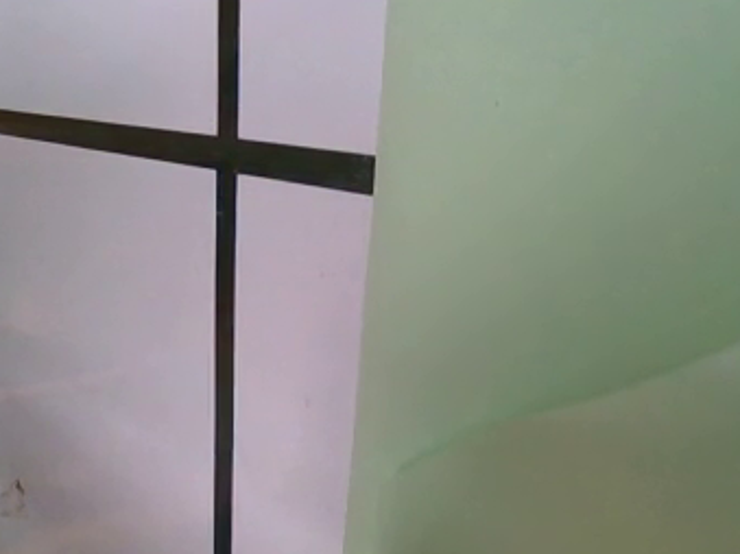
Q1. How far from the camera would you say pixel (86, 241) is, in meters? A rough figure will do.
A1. 0.13 m

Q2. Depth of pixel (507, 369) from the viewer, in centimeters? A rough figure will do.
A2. 8 cm

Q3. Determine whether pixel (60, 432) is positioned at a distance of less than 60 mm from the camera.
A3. no

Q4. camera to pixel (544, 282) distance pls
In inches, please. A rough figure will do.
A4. 3 in

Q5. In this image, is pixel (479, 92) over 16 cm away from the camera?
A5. no

